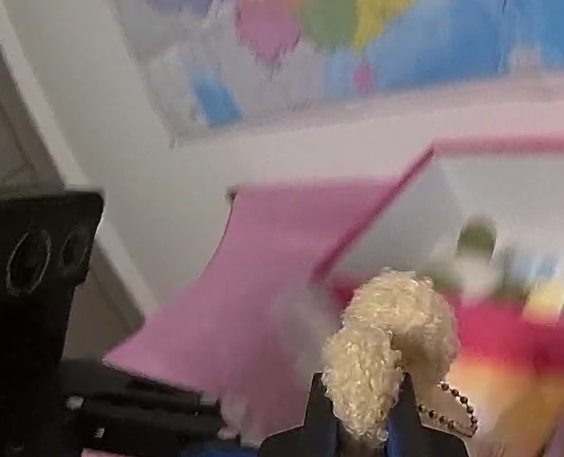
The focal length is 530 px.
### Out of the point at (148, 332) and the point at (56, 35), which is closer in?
the point at (148, 332)

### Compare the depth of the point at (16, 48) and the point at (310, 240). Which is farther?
the point at (16, 48)

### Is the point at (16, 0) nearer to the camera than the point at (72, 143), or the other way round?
the point at (16, 0)

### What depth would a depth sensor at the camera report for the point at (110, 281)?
1.60 m

